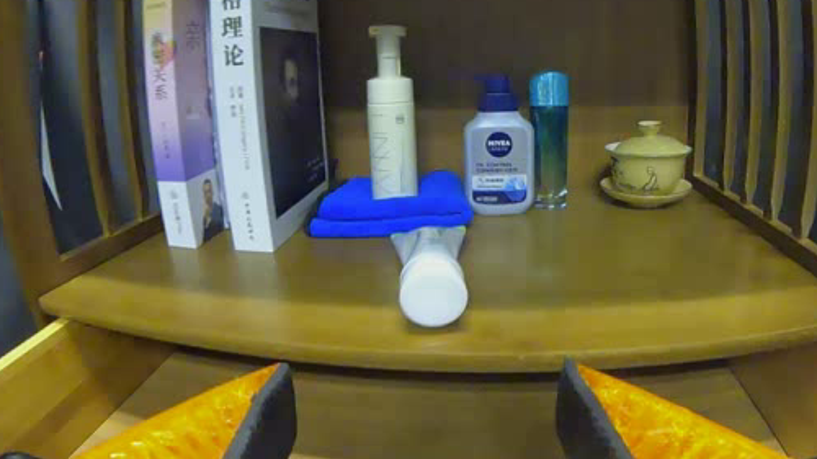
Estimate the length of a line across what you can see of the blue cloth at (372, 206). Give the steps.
True size ≈ 12.3 cm
Opposite edges: (317, 211), (464, 199)
Apparent size = √((464 - 317)² + (211 - 199)²) = 147 px
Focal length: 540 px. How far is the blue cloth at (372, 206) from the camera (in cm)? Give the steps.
Depth = focal length × true size / apparent size = 540 × 12.3 / 147 = 45.2 cm
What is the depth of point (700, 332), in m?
0.248
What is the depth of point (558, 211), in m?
0.480
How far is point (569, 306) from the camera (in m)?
0.296
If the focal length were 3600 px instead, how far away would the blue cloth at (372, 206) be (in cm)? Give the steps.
Depth = focal length × true size / apparent size = 3600 × 12.3 / 147 = 301.2 cm
